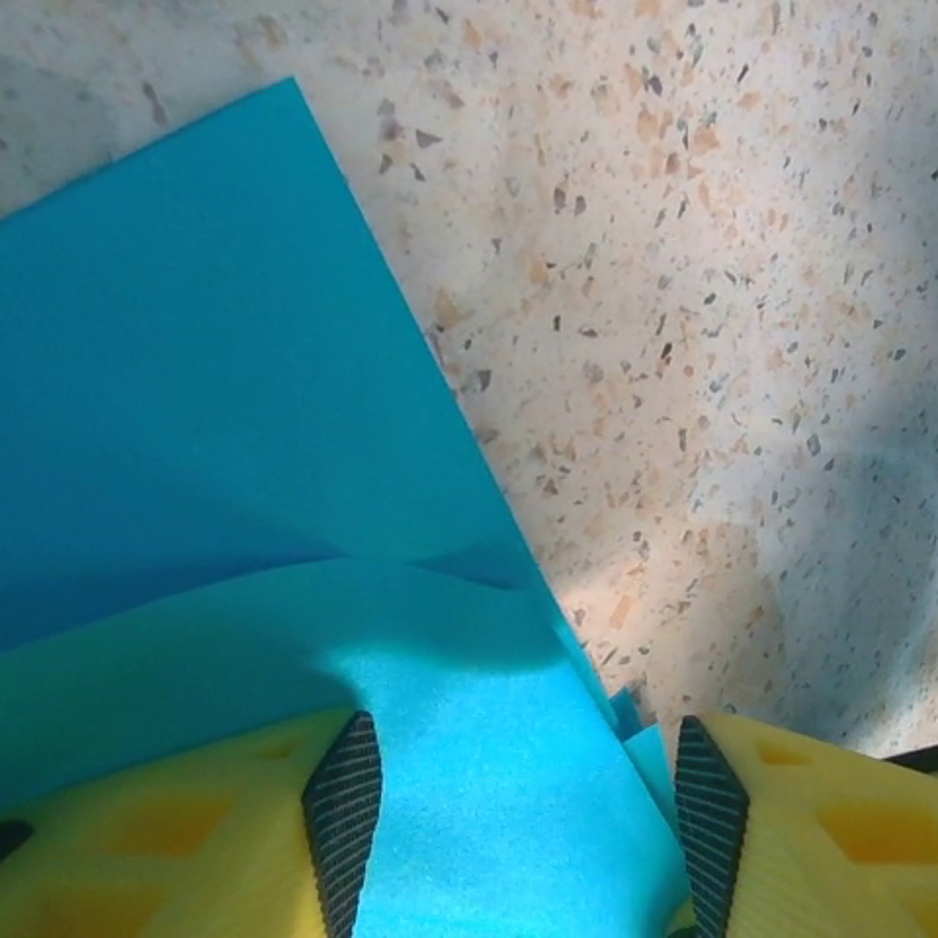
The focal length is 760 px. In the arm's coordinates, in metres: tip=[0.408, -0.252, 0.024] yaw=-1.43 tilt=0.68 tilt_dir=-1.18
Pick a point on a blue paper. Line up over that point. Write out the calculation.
Blue paper: pixel (524, 829)
Where the gripper would land: (491, 719)
Error right in the picture ≈ 0.007 m
Error up in the picture ≈ -0.024 m
Picture right, in the arm's axes = (cos(yaw), sin(yaw)) = (cos(-1.43), sin(-1.43)) = (0.140, -0.990)
Picture up, in the arm's axes = (-sin(yaw), cos(yaw)) = (0.990, 0.140)
Move = error right × picture right + error up × picture up = 0.007 × (0.140, -0.990) + (-0.024) × (0.990, 0.140) = (-0.023, -0.010) m
Goal = tip + move = (0.408, -0.252) + (-0.023, -0.010) = (0.385, -0.262) m
Distance to move = √((-0.023)² + (-0.010)²) = 0.025 m
Lined up already (within 0.02 m)? 0.025 ≥ 0.02, so no
